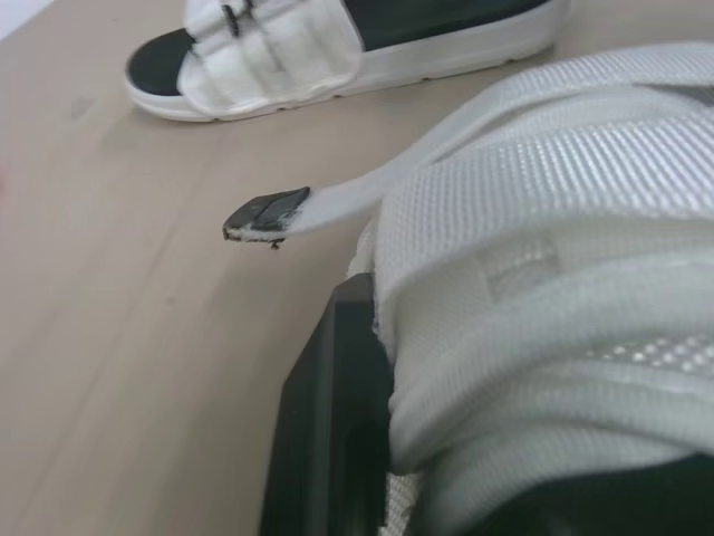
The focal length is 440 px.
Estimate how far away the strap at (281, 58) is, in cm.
22.5
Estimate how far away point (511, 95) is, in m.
0.071
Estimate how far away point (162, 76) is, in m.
0.242
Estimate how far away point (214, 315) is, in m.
0.162
